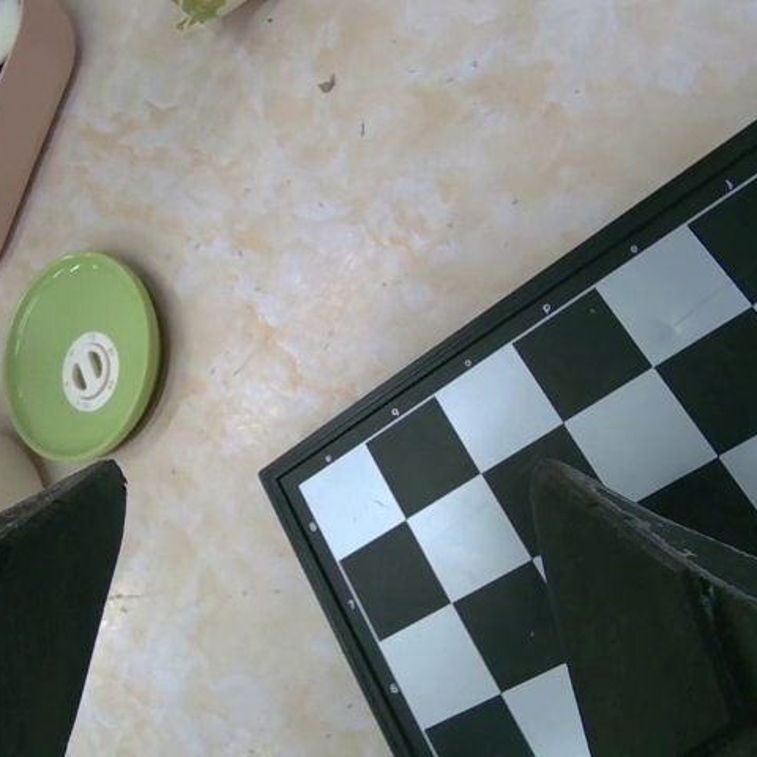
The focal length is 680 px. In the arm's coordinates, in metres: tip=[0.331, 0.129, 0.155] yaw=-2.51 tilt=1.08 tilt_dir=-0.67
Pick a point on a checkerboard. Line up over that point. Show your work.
Checkerboard: at (756, 366)
Where the gripper would land: (475, 479)
Error right in the image ~ 0.095 m
Error up in the image ~ 0.036 m
Image right, in the arm's axes = (cos(yaw), sin(yaw)) = (cos(-2.51), sin(-2.51)) = (-0.807, -0.590)
Image up, in the arm's axes = (-sin(yaw), cos(yaw)) = (0.590, -0.807)
Move = error right * image right + error up * image up = 0.095 * (-0.807, -0.590) + 0.036 * (0.590, -0.807) = (-0.055, -0.085) m
Target = tip + move = (0.331, 0.129) + (-0.055, -0.085) = (0.276, 0.044) m
Distance to move = sqrt((-0.055)**2 + (-0.085)**2) = 0.101 m
Already lined up (within 0.02 m)? 0.101 >= 0.02, so no
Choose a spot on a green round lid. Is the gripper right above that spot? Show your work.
Green round lid: at (82, 339)
Where the gripper would land: (475, 479)
Error right in the image ~ -0.221 m
Error up in the image ~ 0.075 m
Image right, in the arm's axes = (cos(yaw), sin(yaw)) = (cos(-2.51), sin(-2.51)) = (-0.807, -0.590)
Image up, in the arm's axes = (-sin(yaw), cos(yaw)) = (0.590, -0.807)
Move = error right * image right + error up * image up = -0.221 * (-0.807, -0.590) + 0.075 * (0.590, -0.807) = (0.223, 0.070) m
Target = tip + move = (0.331, 0.129) + (0.223, 0.070) = (0.554, 0.199) m
Distance to move = sqrt(0.223**2 + 0.070**2) = 0.234 m
Lined up (within 0.02 m)? 0.234 >= 0.02, so no
